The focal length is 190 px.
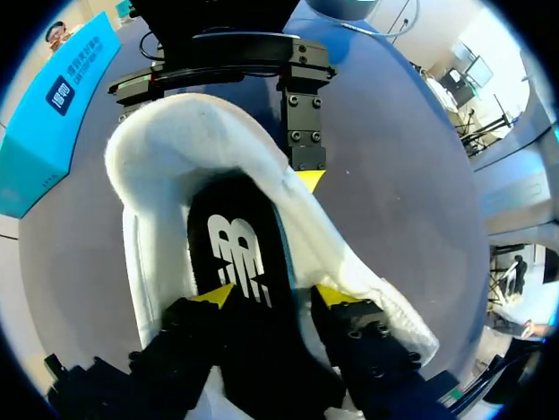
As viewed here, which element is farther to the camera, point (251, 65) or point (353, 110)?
point (353, 110)

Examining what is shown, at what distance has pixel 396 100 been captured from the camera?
0.203 metres

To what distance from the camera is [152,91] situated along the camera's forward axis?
7.2 cm

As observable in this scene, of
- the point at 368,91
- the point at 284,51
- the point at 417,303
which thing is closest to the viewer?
the point at 284,51

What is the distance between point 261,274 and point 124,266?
134 millimetres

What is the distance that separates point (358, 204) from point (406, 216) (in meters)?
0.061

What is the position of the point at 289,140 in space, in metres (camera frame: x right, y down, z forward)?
(0.005, -0.035, 0.092)

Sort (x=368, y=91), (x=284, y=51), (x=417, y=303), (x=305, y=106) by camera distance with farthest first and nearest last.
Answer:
(x=368, y=91) → (x=417, y=303) → (x=305, y=106) → (x=284, y=51)

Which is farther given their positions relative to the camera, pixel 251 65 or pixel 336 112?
pixel 336 112

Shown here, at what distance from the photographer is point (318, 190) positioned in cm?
15.8

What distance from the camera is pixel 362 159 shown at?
0.171 m

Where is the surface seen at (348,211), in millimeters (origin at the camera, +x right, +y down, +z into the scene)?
(60, 1, 158)

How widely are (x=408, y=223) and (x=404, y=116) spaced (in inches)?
6.03

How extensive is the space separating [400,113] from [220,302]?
289mm

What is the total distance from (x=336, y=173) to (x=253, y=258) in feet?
0.351

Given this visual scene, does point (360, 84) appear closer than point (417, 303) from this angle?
No

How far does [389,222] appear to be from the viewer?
161 millimetres

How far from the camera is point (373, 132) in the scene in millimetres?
181

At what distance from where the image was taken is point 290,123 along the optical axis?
91 mm

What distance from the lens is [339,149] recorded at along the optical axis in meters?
0.170

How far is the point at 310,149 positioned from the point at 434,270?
0.202 meters

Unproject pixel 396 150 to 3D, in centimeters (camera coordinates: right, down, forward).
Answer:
(13.4, -6.9, 18.0)

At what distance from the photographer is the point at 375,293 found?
0.082 m
